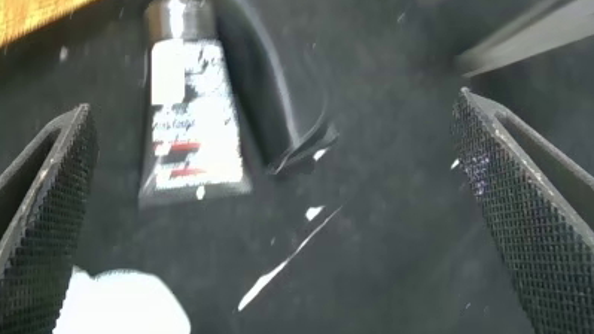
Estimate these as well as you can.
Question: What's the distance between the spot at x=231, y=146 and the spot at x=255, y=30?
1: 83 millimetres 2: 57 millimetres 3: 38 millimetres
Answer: 1: 83 millimetres

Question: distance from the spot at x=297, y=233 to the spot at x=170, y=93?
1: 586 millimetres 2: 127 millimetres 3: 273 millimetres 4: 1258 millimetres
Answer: 2: 127 millimetres

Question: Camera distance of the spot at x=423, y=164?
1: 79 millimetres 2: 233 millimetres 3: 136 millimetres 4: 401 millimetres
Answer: 4: 401 millimetres

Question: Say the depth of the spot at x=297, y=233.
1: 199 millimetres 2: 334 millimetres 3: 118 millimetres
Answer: 2: 334 millimetres

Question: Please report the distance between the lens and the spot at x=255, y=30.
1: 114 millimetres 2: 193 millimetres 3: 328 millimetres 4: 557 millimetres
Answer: 3: 328 millimetres

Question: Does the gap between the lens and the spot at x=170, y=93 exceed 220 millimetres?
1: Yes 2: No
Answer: 1: Yes

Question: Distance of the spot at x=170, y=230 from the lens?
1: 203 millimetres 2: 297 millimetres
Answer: 2: 297 millimetres

